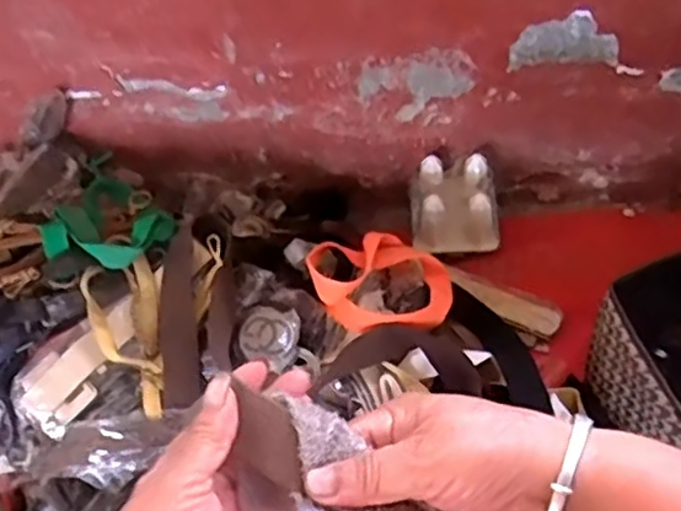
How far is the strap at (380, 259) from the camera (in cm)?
84.6
